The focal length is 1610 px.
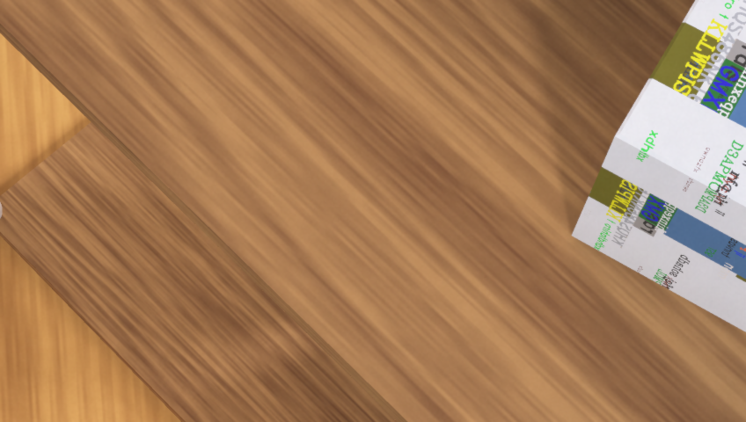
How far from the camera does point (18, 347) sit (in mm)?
706

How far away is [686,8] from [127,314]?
328 mm

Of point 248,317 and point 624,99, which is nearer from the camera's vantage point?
point 624,99

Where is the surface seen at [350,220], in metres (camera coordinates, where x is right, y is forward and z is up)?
(-0.006, 0.433, -0.002)

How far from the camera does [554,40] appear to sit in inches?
18.05

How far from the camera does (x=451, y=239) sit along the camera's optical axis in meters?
0.433

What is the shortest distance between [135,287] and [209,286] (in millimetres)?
32

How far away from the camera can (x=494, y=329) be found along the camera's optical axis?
42.3 cm

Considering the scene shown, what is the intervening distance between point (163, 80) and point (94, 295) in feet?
0.912

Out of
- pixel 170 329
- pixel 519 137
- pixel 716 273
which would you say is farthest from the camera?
pixel 170 329

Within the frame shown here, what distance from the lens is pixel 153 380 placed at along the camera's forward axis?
694mm

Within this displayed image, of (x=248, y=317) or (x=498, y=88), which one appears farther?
(x=248, y=317)

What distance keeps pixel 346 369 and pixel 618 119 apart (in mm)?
104

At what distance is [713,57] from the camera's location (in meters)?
0.386

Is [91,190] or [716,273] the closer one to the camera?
[716,273]

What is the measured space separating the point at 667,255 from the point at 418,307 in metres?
0.066

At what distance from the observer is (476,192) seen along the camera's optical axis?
439 mm

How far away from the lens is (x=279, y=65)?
1.479ft

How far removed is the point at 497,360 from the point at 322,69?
0.097 m

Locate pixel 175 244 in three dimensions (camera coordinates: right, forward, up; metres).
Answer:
(-0.088, 0.719, -0.015)

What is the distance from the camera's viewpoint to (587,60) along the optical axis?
456mm

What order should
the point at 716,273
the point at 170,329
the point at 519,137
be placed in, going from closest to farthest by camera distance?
the point at 716,273
the point at 519,137
the point at 170,329

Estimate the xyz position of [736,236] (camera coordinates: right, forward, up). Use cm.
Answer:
(8.7, 38.6, -0.6)
